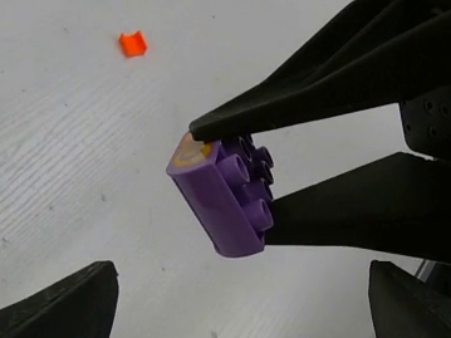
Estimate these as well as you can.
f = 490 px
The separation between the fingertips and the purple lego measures 1.2 inches.
